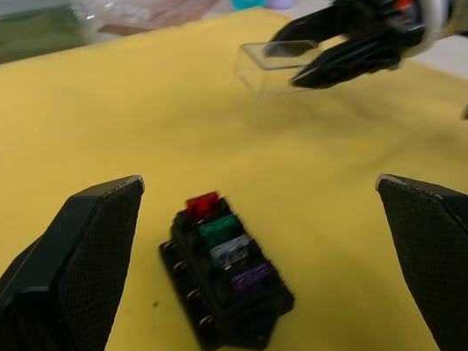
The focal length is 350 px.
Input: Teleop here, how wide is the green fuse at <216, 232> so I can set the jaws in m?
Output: 0.011 m
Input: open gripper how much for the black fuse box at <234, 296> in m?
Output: 0.047 m
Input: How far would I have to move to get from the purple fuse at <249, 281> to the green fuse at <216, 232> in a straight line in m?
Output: 0.029 m
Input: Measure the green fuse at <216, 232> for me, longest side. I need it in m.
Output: 0.020 m
